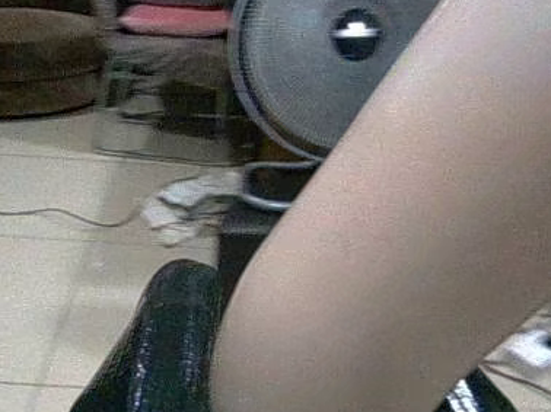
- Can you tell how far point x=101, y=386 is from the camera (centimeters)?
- 5.8 centimeters
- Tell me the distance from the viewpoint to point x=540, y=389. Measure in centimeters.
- 114.5 centimeters
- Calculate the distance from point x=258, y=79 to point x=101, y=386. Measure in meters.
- 1.006 meters
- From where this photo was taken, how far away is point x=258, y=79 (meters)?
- 1.036 meters
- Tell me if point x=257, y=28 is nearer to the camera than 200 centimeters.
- yes
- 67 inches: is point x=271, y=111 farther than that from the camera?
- no
